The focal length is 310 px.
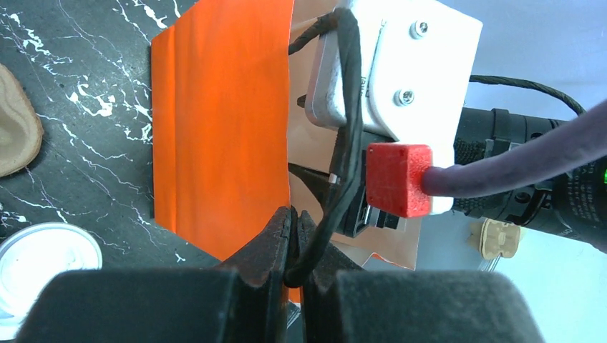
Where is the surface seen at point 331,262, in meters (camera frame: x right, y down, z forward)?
(0.008, 0.023, 0.080)

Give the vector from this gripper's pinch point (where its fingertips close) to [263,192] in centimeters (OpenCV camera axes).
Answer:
(-1.5, -0.8, 1.1)

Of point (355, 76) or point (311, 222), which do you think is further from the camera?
point (311, 222)

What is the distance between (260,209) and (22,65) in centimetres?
30.4

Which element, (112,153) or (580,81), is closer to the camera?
(112,153)

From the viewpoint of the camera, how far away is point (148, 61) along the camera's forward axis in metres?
0.355

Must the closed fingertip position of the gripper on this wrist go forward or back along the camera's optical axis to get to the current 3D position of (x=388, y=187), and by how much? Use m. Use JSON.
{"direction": "back", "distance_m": 0.045}

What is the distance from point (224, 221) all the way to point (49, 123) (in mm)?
246

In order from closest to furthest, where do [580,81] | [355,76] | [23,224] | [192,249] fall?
1. [355,76]
2. [23,224]
3. [192,249]
4. [580,81]

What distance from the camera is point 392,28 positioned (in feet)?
0.347

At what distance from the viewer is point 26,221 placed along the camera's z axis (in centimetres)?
30.4

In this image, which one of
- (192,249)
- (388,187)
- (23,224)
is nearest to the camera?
(388,187)

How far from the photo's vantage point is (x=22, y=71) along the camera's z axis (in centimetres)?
29.4

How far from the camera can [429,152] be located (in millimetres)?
92

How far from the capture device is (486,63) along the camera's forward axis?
62.5cm

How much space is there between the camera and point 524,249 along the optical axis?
0.839 meters

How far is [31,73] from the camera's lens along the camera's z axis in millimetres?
298

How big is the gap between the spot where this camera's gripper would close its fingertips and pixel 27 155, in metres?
0.256

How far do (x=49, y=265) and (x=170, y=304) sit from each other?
35.7 centimetres

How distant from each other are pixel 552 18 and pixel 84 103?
689 millimetres

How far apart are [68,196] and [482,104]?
2.593 feet

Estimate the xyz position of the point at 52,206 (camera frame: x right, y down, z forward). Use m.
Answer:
(-0.253, 0.033, 0.315)

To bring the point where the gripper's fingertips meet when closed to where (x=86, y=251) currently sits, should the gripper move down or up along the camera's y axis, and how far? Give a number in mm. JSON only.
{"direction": "down", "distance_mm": 62}

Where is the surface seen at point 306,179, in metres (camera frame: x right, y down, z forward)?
(0.005, 0.004, 0.214)

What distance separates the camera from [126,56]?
341mm

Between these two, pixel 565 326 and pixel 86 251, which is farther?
pixel 565 326
